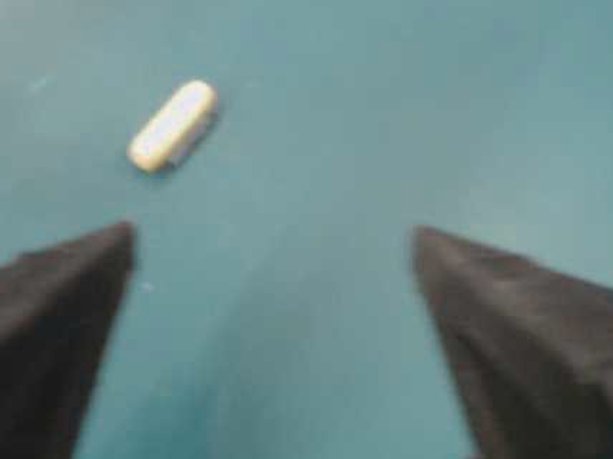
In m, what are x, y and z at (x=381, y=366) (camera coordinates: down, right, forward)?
(0.032, 0.018, 0.219)

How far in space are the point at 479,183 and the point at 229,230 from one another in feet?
0.224

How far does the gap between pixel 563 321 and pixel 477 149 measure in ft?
0.484

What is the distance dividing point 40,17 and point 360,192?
0.088 m

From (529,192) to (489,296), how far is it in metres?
0.133

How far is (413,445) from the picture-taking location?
21.5cm

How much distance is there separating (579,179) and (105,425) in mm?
140

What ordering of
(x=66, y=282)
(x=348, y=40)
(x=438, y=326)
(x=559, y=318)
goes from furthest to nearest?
(x=348, y=40), (x=438, y=326), (x=66, y=282), (x=559, y=318)

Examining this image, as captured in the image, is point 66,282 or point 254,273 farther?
point 254,273

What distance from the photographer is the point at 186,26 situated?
233 millimetres

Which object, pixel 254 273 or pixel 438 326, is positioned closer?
pixel 438 326

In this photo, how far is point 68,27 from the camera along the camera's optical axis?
22.3cm

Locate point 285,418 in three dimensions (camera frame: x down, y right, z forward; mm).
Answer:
(42, -5, 209)

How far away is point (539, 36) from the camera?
0.865ft

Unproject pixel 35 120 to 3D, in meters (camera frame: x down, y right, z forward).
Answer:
(-0.025, -0.063, 0.213)

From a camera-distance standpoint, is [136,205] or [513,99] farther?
[513,99]

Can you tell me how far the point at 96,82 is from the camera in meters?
0.221

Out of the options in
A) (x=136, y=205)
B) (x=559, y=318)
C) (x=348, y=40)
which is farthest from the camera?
(x=348, y=40)

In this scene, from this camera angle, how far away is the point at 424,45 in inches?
9.90

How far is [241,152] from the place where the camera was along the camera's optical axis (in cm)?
22.6

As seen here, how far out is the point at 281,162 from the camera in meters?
0.228

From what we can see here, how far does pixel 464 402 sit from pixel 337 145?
0.111 m

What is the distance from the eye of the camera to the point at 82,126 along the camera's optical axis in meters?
0.216
